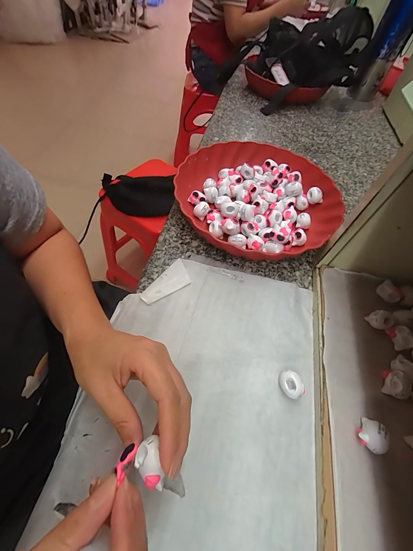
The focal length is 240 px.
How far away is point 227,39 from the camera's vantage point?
1.034m

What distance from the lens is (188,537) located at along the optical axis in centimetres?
19.2

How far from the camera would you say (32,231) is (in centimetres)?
26.7

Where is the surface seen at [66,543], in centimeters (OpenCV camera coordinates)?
(-6.8, 13.0, 12.5)

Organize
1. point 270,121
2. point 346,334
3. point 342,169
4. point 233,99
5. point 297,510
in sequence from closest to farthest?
point 297,510, point 346,334, point 342,169, point 270,121, point 233,99

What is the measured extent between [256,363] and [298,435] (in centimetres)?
7.0

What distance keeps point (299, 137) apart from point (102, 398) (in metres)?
0.622

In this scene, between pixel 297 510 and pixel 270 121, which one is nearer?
pixel 297 510

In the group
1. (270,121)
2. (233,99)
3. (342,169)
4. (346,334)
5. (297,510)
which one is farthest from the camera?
(233,99)

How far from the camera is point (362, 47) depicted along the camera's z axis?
60.1 cm

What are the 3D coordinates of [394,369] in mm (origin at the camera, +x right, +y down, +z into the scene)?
(188, 93, 249)

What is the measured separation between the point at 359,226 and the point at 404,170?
0.070 m

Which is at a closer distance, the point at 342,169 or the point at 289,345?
the point at 289,345

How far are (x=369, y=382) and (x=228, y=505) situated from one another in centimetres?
17.1

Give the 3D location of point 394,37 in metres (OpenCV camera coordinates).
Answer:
(0.458, -0.580, 0.569)

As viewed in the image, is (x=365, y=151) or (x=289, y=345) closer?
(x=289, y=345)

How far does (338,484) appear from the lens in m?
0.204

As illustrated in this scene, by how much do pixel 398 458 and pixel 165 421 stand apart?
8.40 inches

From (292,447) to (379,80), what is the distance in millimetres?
887

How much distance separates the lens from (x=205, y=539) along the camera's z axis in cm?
19.2

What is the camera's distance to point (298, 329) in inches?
11.30

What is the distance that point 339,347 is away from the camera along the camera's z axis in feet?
0.875

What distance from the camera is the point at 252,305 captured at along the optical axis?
0.298 meters
